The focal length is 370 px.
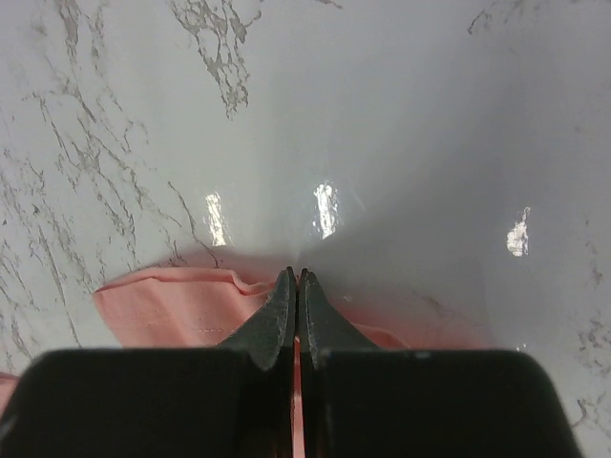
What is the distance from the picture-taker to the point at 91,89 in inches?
6.77

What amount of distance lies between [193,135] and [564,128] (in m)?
0.132

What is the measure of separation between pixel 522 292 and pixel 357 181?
6.6 centimetres

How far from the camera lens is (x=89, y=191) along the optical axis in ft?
0.634

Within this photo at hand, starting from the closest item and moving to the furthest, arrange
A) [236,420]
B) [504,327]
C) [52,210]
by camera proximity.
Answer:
1. [236,420]
2. [504,327]
3. [52,210]

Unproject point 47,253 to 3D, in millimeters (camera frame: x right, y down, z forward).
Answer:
(-157, 14, 226)

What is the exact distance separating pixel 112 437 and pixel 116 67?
172mm

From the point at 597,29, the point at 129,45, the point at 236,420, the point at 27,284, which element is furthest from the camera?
the point at 27,284

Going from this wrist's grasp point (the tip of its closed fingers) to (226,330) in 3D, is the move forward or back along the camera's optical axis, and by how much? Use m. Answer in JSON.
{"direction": "forward", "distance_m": 0.025}

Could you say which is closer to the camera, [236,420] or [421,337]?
[236,420]

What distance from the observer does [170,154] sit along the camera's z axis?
0.164 meters

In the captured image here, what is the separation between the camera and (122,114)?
0.554 ft

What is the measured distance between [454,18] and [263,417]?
0.115 meters

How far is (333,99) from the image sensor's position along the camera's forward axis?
0.422 ft

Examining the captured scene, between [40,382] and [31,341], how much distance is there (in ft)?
0.975

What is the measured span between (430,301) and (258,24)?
0.384ft

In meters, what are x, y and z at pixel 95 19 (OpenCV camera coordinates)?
(-0.090, -0.091, 0.159)

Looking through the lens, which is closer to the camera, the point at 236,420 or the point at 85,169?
the point at 236,420

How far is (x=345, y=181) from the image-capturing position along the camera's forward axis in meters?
0.136

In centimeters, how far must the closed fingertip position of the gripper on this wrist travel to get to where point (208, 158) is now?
6.4

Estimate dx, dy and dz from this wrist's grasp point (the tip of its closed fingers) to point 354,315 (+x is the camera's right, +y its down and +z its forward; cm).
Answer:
(2.2, 1.4, 0.2)

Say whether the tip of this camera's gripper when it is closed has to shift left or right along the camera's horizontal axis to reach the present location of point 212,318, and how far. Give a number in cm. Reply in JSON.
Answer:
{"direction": "left", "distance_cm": 4.1}

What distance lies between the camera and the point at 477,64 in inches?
4.27

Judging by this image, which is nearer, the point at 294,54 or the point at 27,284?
the point at 294,54

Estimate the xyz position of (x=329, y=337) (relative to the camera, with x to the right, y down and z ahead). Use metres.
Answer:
(0.006, 0.024, 0.083)

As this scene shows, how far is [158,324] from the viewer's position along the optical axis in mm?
196

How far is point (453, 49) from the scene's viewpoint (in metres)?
0.110
